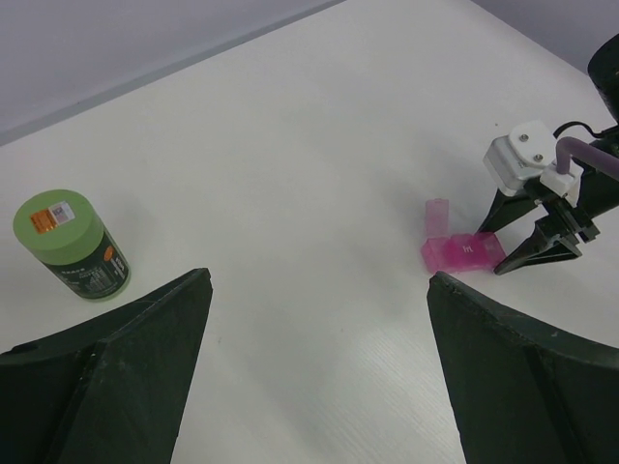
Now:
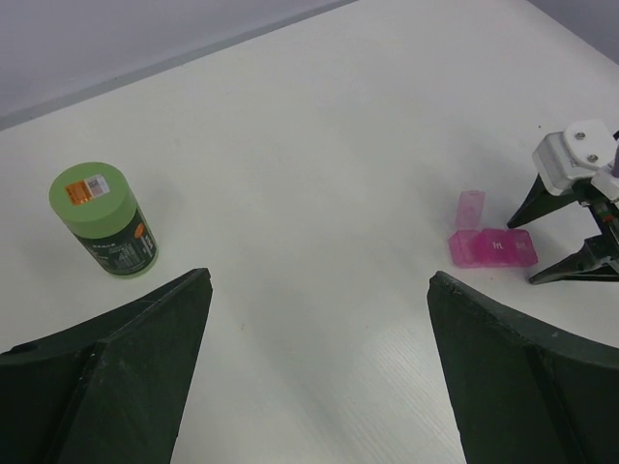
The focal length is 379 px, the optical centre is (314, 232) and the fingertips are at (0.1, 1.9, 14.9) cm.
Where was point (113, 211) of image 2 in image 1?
[80, 236]
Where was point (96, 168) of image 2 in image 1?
[59, 195]
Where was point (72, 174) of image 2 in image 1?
[35, 203]
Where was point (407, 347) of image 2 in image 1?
[382, 347]
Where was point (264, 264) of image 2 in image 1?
[240, 277]
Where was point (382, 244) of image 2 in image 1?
[355, 252]
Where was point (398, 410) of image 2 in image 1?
[377, 408]
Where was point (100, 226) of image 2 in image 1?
[67, 252]
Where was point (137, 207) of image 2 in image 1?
[105, 230]
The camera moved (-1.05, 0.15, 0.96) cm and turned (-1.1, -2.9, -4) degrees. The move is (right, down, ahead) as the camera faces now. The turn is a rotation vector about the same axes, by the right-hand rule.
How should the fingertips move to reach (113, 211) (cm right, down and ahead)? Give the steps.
In image 1: (80, 236)
Lens distortion: small
Corrected for the turn = (80, 236) rotated by (1.1, 2.9, 4) degrees = (106, 214)
Parallax in x = 106 - 113 = -7 px, too small to triangulate
Depth by eye ≈ 25.2 cm
Right of the camera = (x - centre x) * depth / focal length = (113 - 314) * 25.2 / 379 = -13.4 cm
Down from the camera = (y - centre y) * depth / focal length = (211 - 232) * 25.2 / 379 = -1.4 cm
From the fingertips = (right, down, depth) - fingertips = (-13.4, -1.4, 25.2) - (0.1, 1.9, 14.9) = (-13.5, -3.3, 10.3) cm
Is that point where the fingertips would close? no
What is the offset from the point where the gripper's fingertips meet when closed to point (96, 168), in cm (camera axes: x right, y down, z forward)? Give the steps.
In image 1: (59, 195)
Lens distortion: small
Corrected for the turn = (59, 195) rotated by (1.1, 2.9, 4) degrees = (89, 172)
Parallax in x = 89 - 96 = -7 px, too small to triangulate
Depth by eye ≈ 26.3 cm
Right of the camera ≈ -15.3 cm
Down from the camera ≈ -4.5 cm
From the fingertips = (right, down, depth) - fingertips = (-15.3, -4.5, 26.3) - (0.1, 1.9, 14.9) = (-15.4, -6.4, 11.4) cm
Is that point where the fingertips would close? no
